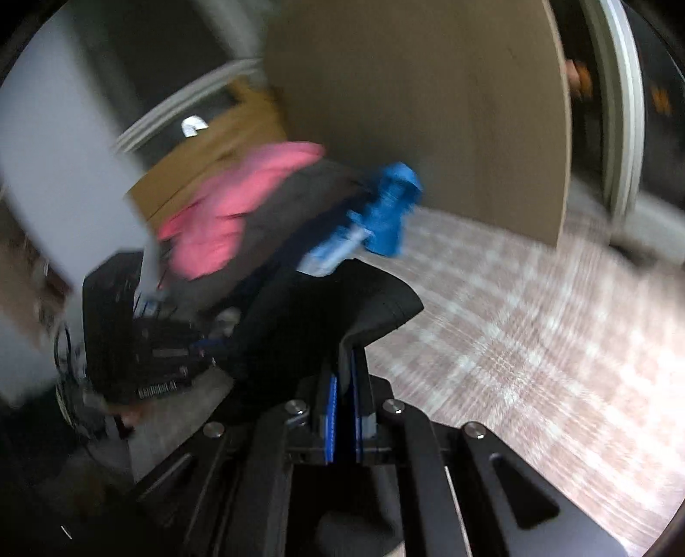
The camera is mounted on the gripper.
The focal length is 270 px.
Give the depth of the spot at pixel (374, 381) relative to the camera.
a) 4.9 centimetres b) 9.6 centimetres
b
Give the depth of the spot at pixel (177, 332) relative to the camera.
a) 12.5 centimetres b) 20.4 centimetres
b
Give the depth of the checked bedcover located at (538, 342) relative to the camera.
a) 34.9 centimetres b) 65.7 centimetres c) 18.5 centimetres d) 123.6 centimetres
c
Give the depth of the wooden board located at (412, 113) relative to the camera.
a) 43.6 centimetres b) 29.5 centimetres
b
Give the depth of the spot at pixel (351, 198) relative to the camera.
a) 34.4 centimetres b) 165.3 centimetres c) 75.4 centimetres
a
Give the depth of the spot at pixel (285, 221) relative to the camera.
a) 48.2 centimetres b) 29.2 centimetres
b
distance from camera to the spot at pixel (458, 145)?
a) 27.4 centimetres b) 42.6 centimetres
a
